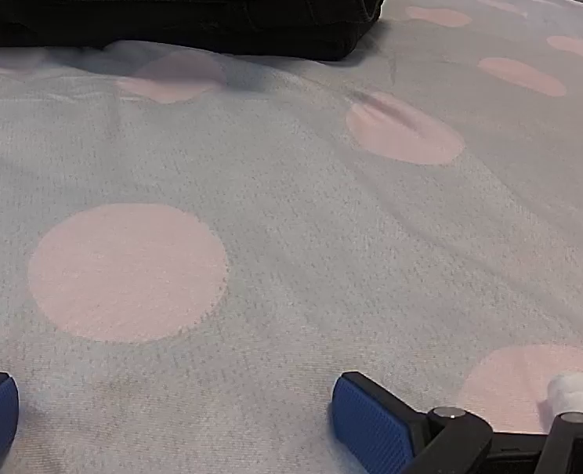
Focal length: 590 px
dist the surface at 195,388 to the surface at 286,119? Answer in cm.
18.4 cm
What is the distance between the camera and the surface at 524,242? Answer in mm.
224 mm
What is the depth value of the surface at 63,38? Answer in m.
0.414 m
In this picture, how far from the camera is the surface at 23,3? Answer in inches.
15.6 in
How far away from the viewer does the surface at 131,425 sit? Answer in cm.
14.1 cm
